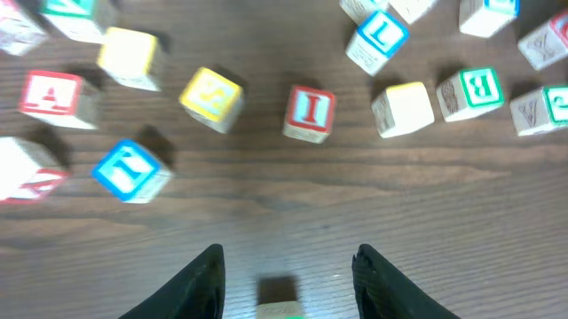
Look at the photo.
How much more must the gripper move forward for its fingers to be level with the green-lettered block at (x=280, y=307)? To be level with the green-lettered block at (x=280, y=307), the gripper must still advance 6.5 cm.
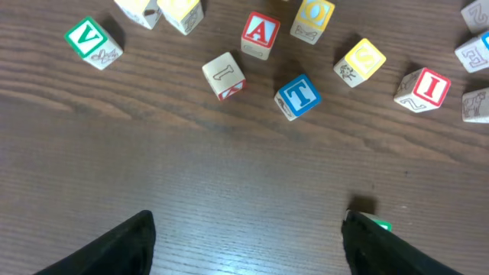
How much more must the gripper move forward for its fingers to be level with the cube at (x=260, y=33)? To be level with the cube at (x=260, y=33), the gripper must still advance 17.7 cm.
